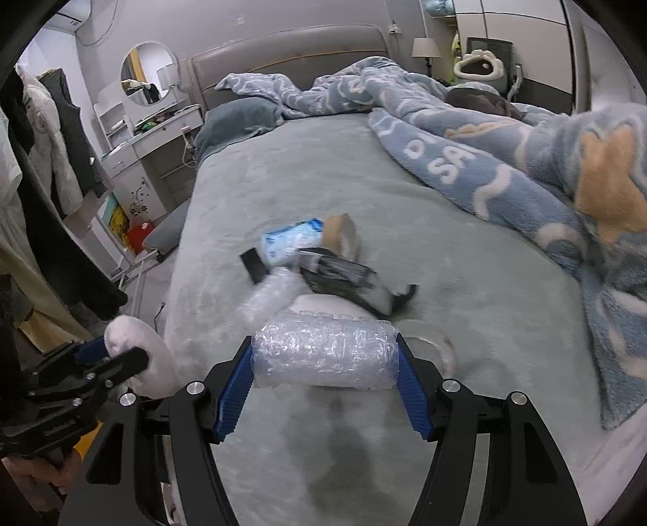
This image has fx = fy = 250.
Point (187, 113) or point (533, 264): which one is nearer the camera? Point (533, 264).
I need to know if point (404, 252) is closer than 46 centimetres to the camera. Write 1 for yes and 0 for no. 1
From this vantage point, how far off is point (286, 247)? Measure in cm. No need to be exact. 26 centimetres.
